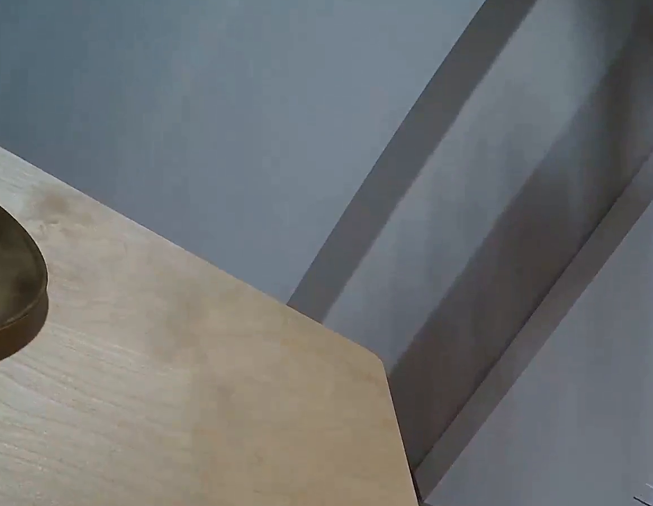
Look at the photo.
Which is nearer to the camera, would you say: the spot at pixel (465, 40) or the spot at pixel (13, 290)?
the spot at pixel (13, 290)

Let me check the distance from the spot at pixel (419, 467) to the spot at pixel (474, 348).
approximately 0.55 m

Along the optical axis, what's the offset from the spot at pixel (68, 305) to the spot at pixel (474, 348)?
approximately 1.57 m

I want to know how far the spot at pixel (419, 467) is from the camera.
approximately 2.06 m

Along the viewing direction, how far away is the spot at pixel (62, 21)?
approximately 1.63 m

